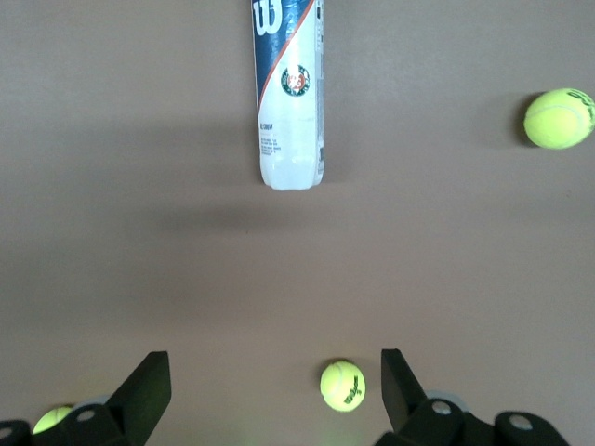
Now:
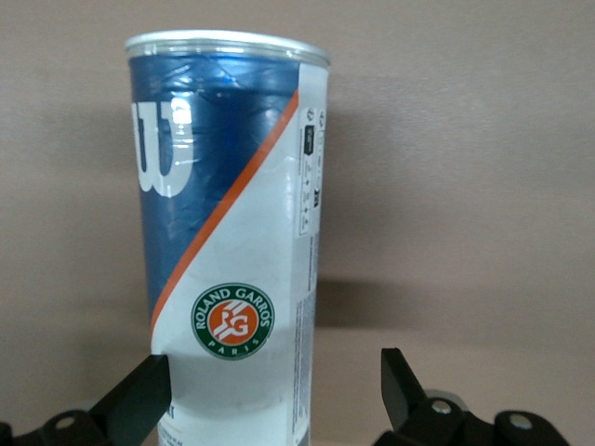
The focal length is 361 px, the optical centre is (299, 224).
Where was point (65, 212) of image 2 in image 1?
[209, 66]
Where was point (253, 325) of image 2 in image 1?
[303, 82]
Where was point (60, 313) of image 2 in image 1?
[204, 120]
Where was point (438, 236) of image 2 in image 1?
[375, 66]
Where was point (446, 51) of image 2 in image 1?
out of view
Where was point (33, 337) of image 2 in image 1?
[189, 135]
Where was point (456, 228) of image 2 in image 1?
[382, 61]
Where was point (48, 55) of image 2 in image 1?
out of view
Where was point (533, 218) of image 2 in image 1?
[413, 55]
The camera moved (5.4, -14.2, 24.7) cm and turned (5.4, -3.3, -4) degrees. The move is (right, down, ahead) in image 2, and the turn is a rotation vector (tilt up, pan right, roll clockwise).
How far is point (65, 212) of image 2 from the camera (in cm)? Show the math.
Same point in image 1: (209, 66)
Lens distortion: small
With the camera's turn undone = (209, 66) rotated by (-5.4, 3.3, 4) degrees = (243, 102)
Disparity in x = 243 - 65 = 178 px
Pixels from centre = 243 - 299 = -56 px
Depth = (focal length * move right - pixels from centre * move ahead) / disparity = (361 * 5.4 - (-56) * 24.7) / 178 = (1949.4 - (-1383.2)) / 178 = 3332.6 / 178 = 18.7 cm
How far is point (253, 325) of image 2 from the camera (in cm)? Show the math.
Same point in image 1: (303, 82)
Lens distortion: small
With the camera's turn undone = (303, 82) rotated by (-5.4, 3.3, 4) degrees = (332, 121)
Disparity in y = 121 - 325 = -204 px
Pixels from centre = 121 - 224 = -103 px
Depth = (focal length * move down - pixels from centre * move ahead) / disparity = (361 * (-14.2) - (-103) * 24.7) / (-204) = (-5126.2 - (-2544.1)) / (-204) = -2582.1 / (-204) = 12.7 cm
